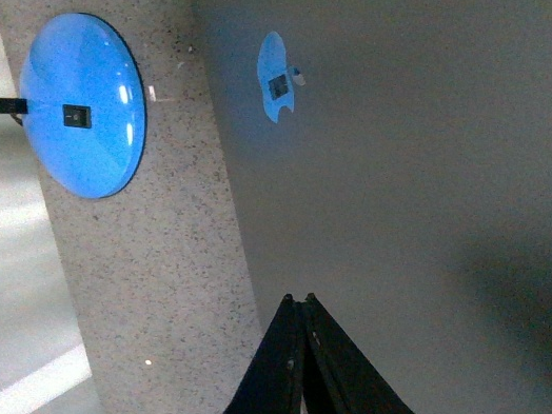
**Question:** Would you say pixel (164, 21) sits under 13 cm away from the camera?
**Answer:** no

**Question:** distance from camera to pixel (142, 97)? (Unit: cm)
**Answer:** Seen from the camera, pixel (142, 97) lies at a depth of 28.7 cm.

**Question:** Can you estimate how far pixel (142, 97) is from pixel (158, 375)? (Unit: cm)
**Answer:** A string stretched from pixel (158, 375) to pixel (142, 97) would measure 22.6 cm.

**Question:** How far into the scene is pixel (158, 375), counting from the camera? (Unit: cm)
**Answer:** From the lens, pixel (158, 375) is about 34.6 cm away.

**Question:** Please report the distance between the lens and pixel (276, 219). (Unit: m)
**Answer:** The distance between the lens and pixel (276, 219) is 0.244 m.

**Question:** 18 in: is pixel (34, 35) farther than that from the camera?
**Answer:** no

